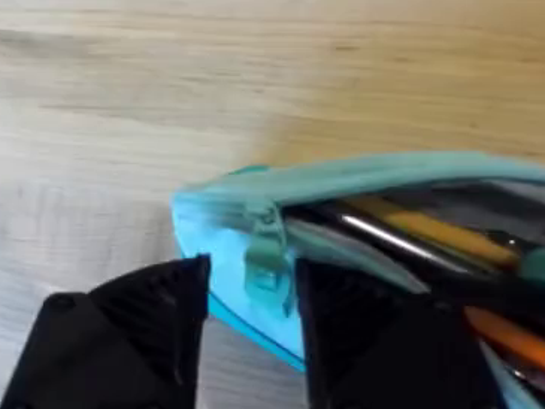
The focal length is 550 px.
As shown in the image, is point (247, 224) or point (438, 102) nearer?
point (247, 224)

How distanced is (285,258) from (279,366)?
0.090 m

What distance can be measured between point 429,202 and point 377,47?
0.097 m

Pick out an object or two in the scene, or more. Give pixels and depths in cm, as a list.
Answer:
- light blue bag (209,215): 21.8 cm

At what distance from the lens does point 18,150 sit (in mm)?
316

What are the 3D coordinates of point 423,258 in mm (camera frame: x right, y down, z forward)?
(64, 23, 236)

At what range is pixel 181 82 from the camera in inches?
12.07

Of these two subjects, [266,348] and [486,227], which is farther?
[266,348]

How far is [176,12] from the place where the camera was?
31.7 centimetres

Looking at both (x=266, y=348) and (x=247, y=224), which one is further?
(x=266, y=348)

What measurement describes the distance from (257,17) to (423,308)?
216mm

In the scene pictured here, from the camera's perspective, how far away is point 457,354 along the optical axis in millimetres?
125

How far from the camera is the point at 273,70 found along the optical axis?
0.980 ft

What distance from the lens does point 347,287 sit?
0.159 metres

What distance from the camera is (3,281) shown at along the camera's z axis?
0.300 m

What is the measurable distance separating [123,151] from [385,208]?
15.0cm

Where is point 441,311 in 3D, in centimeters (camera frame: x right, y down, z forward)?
(4.3, 2.7, 14.1)

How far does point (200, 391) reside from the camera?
0.268 meters
